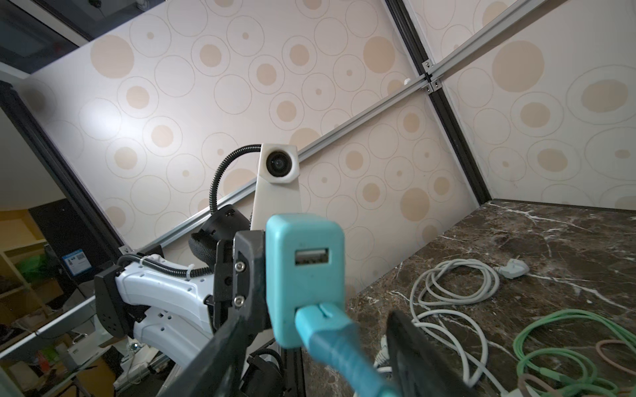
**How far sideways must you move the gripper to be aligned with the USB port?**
left: 0.002 m

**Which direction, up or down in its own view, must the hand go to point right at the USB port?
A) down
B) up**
B

